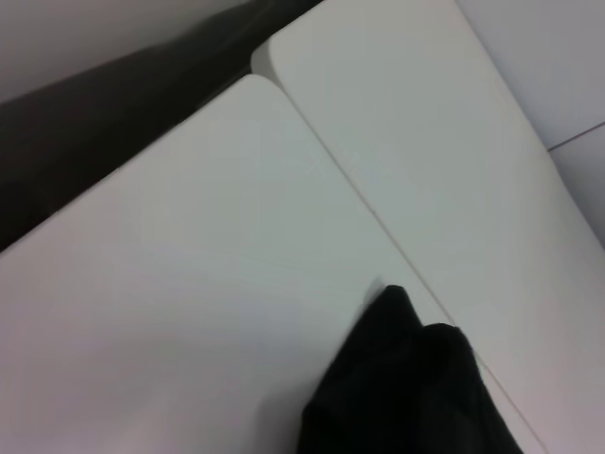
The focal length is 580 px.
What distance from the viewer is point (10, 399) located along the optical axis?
0.552 feet

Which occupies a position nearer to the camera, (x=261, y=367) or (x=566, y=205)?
(x=261, y=367)

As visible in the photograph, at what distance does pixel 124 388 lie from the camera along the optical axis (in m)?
0.196

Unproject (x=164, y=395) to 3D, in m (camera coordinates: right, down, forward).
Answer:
(-0.049, 0.060, 0.207)

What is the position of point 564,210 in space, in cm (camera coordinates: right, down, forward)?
(36.1, -2.2, 81.6)

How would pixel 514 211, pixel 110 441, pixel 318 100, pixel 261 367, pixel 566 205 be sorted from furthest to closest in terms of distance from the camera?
pixel 566 205
pixel 514 211
pixel 318 100
pixel 261 367
pixel 110 441

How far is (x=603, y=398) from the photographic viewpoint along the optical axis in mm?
601

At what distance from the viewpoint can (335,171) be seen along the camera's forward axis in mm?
372

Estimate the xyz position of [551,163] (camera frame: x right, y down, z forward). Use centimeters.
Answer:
(37.2, -9.4, 88.2)

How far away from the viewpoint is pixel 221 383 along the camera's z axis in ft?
0.750

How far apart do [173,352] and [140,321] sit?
0.057 ft

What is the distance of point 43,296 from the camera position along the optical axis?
188 mm

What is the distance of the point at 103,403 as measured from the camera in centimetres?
18.8

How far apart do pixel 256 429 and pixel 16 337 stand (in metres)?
0.100

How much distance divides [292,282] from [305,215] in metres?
0.049

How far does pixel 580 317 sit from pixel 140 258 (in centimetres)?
58.1

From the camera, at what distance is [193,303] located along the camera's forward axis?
0.770 feet

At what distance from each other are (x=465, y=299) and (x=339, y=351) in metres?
0.181

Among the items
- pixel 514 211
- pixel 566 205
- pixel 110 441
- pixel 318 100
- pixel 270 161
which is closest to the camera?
pixel 110 441

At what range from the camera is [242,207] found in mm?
284

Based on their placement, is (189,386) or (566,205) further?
(566,205)

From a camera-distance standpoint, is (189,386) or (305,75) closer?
(189,386)

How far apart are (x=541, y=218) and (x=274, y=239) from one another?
1.683 feet
